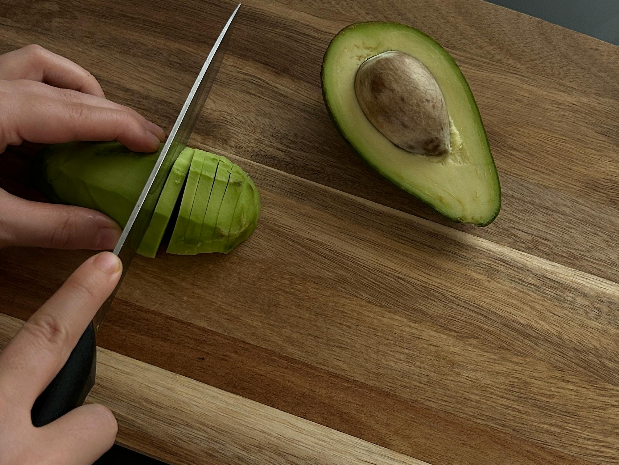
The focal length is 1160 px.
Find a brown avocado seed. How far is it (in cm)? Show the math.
Position in the image: (404, 103)
Opposite edges: (368, 58), (443, 153)
Apparent size = sqrt((443 - 368)^2 + (153 - 58)^2) = 121 px
Physical size: about 5.1 cm
Depth = focal length * physical size / apparent size = 1160 * 5.1 / 121 = 48.9 cm
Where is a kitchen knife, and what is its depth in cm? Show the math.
Position in the image: (129, 245)
Opposite edges: (47, 424), (237, 6)
Apparent size = sqrt((237 - 47)^2 + (424 - 6)^2) = 459 px
Physical size: about 16.7 cm
Depth = focal length * physical size / apparent size = 1160 * 16.7 / 459 = 42.2 cm
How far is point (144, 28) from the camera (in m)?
0.552
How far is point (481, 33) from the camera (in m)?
0.561
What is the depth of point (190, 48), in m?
0.548
